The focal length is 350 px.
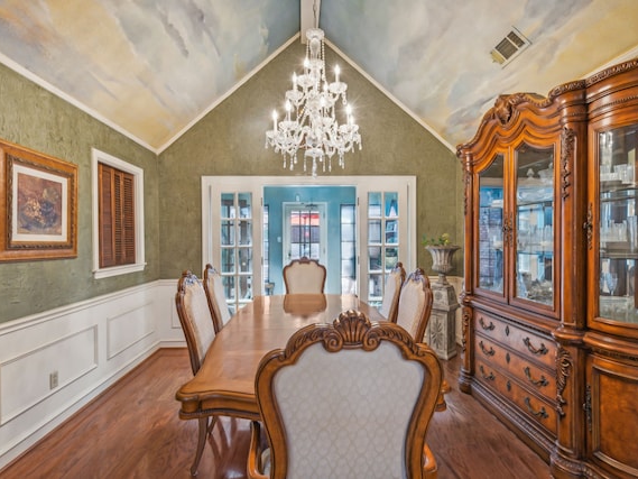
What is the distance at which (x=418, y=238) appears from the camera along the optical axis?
13.7 feet

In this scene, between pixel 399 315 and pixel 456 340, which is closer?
pixel 399 315

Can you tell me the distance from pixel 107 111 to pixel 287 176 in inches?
73.8

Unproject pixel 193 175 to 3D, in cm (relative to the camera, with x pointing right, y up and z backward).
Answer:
(-148, 75, -405)

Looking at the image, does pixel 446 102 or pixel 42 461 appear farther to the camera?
pixel 446 102

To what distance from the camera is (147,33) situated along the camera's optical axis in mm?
2534

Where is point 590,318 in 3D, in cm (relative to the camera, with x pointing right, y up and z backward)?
(138, -40, -178)

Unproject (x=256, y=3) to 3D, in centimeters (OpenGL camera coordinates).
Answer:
(-55, 208, -305)

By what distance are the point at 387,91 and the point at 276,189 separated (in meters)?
2.95

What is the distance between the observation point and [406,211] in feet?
13.8

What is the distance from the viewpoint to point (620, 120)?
1658 mm

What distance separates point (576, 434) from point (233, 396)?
1.78 meters

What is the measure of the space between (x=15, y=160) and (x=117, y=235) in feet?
4.45

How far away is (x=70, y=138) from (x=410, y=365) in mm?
2899

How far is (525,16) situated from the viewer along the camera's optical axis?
2223 mm

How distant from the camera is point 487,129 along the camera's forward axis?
2.60 metres

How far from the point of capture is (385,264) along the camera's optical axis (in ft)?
13.9

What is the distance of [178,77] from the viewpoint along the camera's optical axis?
320cm

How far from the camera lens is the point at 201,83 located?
3514mm

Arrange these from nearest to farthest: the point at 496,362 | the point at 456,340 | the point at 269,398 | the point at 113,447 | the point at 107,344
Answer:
the point at 269,398 → the point at 113,447 → the point at 496,362 → the point at 107,344 → the point at 456,340

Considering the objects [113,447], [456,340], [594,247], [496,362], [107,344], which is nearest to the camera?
[594,247]

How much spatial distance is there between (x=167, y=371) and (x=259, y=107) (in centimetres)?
303

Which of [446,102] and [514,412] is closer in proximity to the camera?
[514,412]
